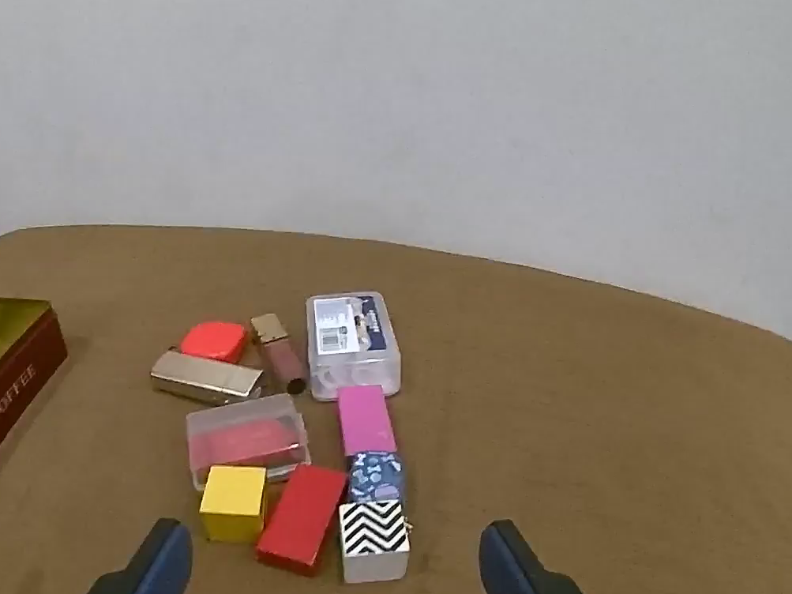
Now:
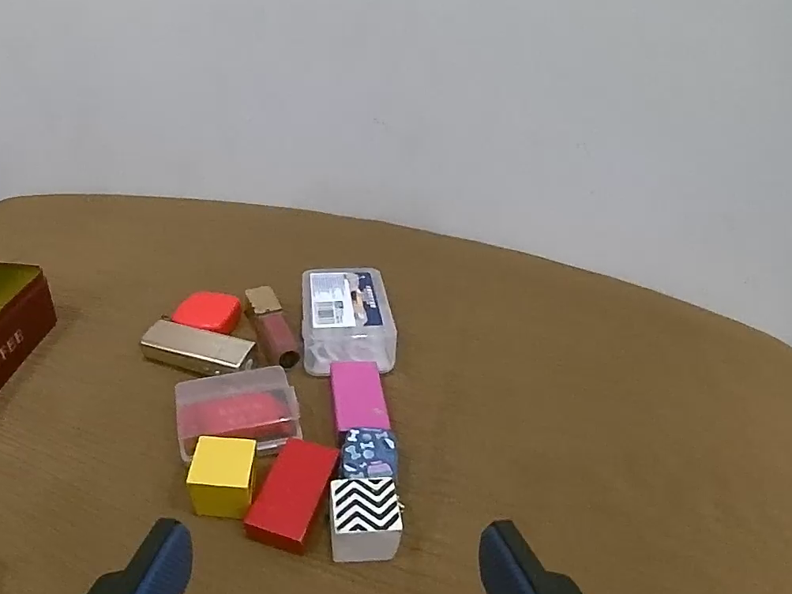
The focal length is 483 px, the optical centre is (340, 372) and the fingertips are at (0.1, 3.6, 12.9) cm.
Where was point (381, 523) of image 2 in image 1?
[388, 545]
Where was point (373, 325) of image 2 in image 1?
[377, 349]
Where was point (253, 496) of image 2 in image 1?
[264, 522]
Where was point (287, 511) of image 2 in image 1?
[297, 535]
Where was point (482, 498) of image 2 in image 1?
[486, 514]
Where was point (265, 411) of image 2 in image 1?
[274, 438]
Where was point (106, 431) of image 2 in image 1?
[119, 463]
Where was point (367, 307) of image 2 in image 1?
[370, 332]
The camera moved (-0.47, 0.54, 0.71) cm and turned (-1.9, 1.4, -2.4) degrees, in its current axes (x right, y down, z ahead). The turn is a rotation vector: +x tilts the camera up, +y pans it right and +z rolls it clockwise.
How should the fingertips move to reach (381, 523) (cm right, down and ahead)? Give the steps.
Match in image 1: (388, 545)
Lens distortion: small
Without the rotation = (388, 545) rotated by (1.9, -1.4, 2.4) degrees = (369, 528)
Parallax in x = 369 - 381 = -12 px
Pixels from centre = 369 - 340 = 29 px
Depth = (focal length · move right - pixels from centre · move ahead) / parallax = (483 · (-0.47) - 29 · 0.71) / (-12) = (-227.01 - 20.59) / (-12) = -247.6 / (-12) = 20.6 cm
Right of the camera ≈ 1.8 cm
Down from the camera ≈ 6.7 cm
From the fingertips = (right, down, depth) - fingertips = (1.8, 6.7, 20.6) - (0.1, 3.6, 12.9) = (1.7, 3.1, 7.7) cm
Would closing now pinch that exact spot? no
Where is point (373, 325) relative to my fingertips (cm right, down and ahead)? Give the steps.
Match in image 1: (377, 349)
Lens distortion: small
Without the rotation = (377, 349) rotated by (1.9, -1.4, 2.4) degrees = (366, 334)
Parallax in y = 334 - 325 = 9 px, too small to triangulate
Depth by eye ≈ 29.4 cm
Right of the camera = (x - centre x) · depth / focal length = (373 - 340) · 29.4 / 483 = 2.0 cm
Down from the camera = (y - centre y) · depth / focal length = (325 - 372) · 29.4 / 483 = -2.9 cm
From the fingertips = (right, down, depth) - fingertips = (2.0, -2.9, 29.4) - (0.1, 3.6, 12.9) = (1.9, -6.5, 16.5) cm
Would closing now pinch that exact spot? no
